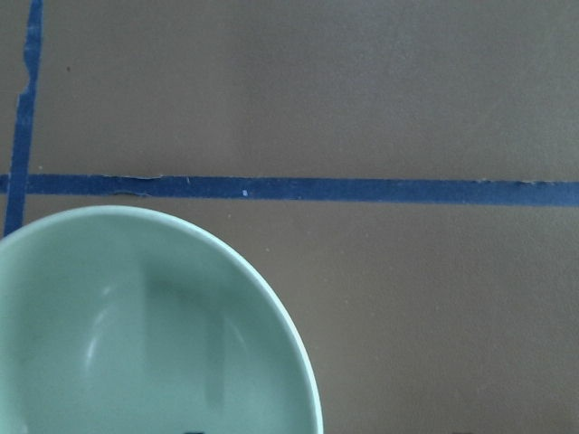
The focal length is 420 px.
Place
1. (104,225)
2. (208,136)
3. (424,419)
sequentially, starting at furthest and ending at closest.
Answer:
(208,136) → (424,419) → (104,225)

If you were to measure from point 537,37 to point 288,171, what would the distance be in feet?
0.395

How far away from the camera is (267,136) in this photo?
188mm

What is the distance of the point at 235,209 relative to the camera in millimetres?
186

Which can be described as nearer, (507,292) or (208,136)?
(507,292)

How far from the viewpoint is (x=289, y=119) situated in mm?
188

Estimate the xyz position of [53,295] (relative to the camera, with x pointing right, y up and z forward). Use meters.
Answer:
(-0.093, -0.031, 0.164)

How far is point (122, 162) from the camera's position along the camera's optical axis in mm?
196

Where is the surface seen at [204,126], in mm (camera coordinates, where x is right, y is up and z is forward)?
(-39, 41, 193)

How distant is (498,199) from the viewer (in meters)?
0.172

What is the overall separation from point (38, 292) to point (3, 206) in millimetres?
68

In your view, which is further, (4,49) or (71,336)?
(4,49)

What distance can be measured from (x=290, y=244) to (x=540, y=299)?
103mm

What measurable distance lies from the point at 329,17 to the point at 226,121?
6.7 cm

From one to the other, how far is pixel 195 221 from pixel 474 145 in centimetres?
12.5

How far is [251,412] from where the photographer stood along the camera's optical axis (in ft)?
0.561

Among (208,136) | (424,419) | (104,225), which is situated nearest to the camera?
(104,225)

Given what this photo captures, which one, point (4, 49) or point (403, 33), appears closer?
point (403, 33)

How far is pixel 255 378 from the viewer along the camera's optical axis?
0.567 ft

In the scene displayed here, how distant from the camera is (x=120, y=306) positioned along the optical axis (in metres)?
0.177

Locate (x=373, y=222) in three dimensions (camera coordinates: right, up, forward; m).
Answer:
(0.035, -0.003, 0.178)

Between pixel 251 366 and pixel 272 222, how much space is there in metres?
0.061

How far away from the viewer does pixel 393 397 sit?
17.0 cm
